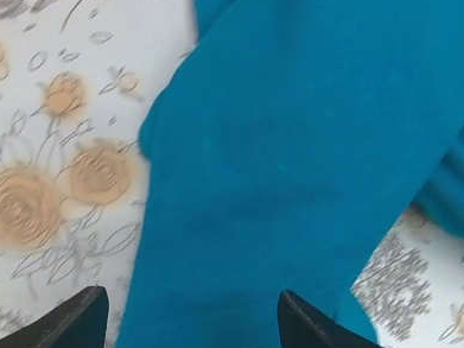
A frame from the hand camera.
gripper pushed 3.2 cm where it points... still short of the teal cloth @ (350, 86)?
yes
How far should the hand move laterally to line up with the teal cloth?
right: 5.4 cm
